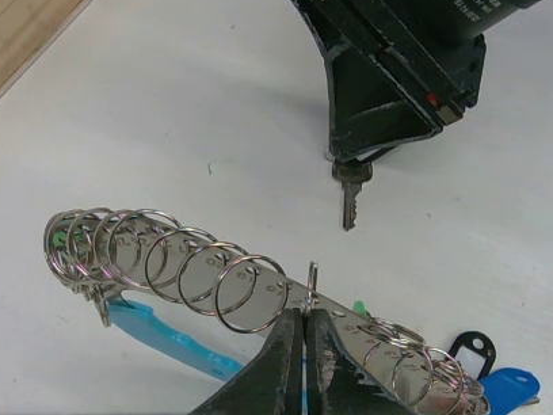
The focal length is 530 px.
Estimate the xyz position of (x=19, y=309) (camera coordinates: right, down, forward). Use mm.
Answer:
(-142, 57, 297)

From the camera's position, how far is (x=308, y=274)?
0.951 ft

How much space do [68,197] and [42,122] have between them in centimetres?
6.8

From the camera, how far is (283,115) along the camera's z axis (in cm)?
35.1

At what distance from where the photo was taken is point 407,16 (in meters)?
0.215

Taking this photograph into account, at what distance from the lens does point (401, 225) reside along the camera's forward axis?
0.300 metres

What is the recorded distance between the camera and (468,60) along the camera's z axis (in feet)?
0.769

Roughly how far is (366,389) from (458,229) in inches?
8.98

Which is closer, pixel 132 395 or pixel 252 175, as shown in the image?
pixel 132 395

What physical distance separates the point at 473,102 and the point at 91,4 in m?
0.319

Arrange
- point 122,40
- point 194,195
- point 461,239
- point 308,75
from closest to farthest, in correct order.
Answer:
point 461,239, point 194,195, point 308,75, point 122,40

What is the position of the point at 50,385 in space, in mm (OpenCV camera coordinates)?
(-116, 92, 273)

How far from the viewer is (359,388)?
0.086m

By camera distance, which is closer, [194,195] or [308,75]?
[194,195]

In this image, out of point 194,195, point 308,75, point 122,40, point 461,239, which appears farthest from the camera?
point 122,40

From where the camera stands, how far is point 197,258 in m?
0.155

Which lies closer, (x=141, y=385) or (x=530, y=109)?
(x=141, y=385)

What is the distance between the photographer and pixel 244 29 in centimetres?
39.7

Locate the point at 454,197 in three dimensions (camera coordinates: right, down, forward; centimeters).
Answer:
(10.5, -0.6, 30.7)

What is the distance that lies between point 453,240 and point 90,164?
0.749ft

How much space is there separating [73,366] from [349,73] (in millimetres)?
205

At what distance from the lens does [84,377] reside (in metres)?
0.273

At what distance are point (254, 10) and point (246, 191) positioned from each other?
0.160 metres
